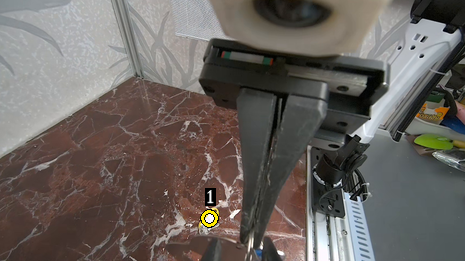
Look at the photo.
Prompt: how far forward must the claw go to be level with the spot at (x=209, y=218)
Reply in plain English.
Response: In the pointing direction, the distance still to close between the jaws and the spot at (x=209, y=218) is 20.9 cm.

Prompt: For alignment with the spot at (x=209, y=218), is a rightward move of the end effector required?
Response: No.

